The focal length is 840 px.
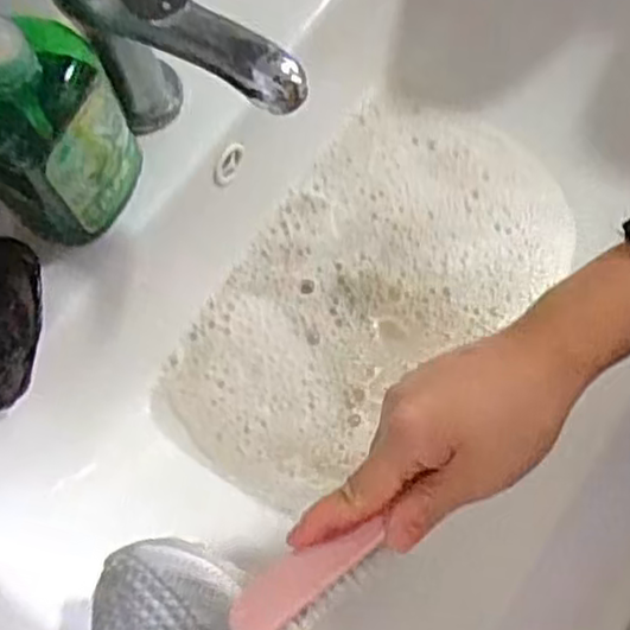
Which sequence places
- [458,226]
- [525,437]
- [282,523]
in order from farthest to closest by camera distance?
[458,226], [282,523], [525,437]

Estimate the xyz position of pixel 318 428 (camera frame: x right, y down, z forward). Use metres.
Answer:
(0.004, 0.080, 0.586)

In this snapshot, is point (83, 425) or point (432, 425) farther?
point (83, 425)

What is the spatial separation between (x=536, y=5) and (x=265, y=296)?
0.29 meters

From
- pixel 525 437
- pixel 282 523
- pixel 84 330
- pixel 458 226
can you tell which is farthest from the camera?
pixel 458 226

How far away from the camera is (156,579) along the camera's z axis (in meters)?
0.42

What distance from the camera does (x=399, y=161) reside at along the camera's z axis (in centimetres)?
65.0

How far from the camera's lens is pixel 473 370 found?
362mm

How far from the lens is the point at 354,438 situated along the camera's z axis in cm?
57.9

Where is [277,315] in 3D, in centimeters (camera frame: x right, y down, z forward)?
(-2.6, 0.1, 61.2)

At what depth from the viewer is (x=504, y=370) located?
1.166ft

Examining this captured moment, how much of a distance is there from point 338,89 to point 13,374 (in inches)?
12.70

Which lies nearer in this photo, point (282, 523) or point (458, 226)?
point (282, 523)

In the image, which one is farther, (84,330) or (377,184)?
(377,184)

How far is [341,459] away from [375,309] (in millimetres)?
114

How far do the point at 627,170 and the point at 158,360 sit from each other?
37.7 centimetres

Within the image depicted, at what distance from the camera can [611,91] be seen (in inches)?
24.21

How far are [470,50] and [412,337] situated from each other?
0.22 meters

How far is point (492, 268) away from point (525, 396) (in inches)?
10.96

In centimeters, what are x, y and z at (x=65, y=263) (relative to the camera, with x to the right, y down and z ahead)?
(-14.3, -2.9, 50.2)

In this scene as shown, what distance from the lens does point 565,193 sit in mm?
644

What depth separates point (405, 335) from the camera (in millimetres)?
606

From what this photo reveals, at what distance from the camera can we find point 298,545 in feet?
1.29
